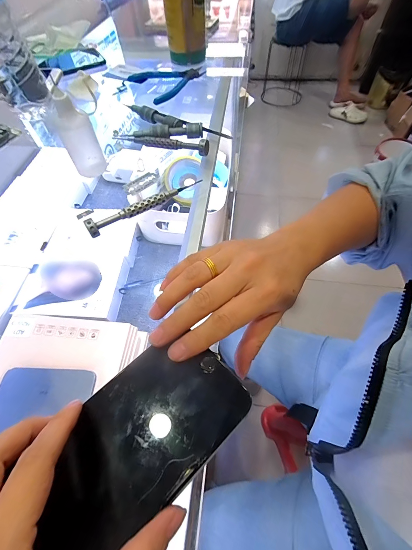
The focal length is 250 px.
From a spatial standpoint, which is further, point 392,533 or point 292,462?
point 292,462

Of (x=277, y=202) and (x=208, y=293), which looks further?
(x=277, y=202)

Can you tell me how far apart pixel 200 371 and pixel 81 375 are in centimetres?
27.3

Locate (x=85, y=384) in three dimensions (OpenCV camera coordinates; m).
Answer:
(-0.167, 0.152, 0.355)

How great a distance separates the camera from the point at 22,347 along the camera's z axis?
0.388m

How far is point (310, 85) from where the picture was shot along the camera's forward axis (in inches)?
83.71

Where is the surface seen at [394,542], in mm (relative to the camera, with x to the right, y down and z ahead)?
(111, 157, 153)

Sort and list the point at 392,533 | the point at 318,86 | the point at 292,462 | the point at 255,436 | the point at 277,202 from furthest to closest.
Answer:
the point at 318,86
the point at 277,202
the point at 255,436
the point at 292,462
the point at 392,533

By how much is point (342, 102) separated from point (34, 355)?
2449 mm

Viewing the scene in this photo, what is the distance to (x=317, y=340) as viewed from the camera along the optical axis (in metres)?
0.555

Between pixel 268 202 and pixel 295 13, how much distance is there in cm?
118.7

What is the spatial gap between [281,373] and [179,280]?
43.7 centimetres

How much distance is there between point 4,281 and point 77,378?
279 millimetres

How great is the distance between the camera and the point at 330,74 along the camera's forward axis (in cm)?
215.7

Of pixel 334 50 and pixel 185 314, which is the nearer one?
pixel 185 314

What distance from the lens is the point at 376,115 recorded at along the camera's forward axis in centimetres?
191.9

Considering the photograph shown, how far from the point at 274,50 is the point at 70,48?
1958 mm

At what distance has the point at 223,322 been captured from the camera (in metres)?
0.169

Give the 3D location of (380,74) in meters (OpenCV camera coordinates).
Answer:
(1.189, -1.370, 1.721)

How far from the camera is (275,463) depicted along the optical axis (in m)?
0.867

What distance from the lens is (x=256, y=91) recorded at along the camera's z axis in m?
2.227

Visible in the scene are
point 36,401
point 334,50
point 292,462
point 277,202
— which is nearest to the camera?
point 36,401

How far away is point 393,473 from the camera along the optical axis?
0.188m
